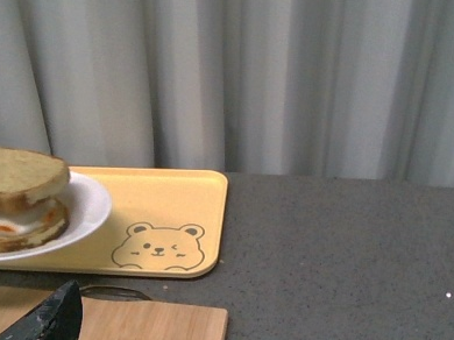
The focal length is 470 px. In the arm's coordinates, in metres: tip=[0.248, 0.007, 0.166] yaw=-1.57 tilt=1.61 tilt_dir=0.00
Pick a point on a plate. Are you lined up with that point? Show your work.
Plate: pixel (87, 200)
Going straight down, the gripper lands: below the picture
Gap right in the picture: about -0.161 m
Gap up in the picture: about 0.357 m
Picture right, in the arm's axes = (cos(yaw), sin(yaw)) = (cos(-1.57), sin(-1.57)) = (0.001, -1.000)
Picture up, in the arm's axes = (-sin(yaw), cos(yaw)) = (1.000, 0.001)
Move = gap right * picture right + gap up * picture up = -0.161 * (0.001, -1.000) + 0.357 * (1.000, 0.001) = (0.357, 0.161) m
New position = tip + move = (0.248, 0.007) + (0.357, 0.161) = (0.605, 0.168) m
Length of the move = sqrt(0.357^2 + 0.161^2) = 0.392 m
Lined up (within 0.02 m)? 0.392 >= 0.02, so no
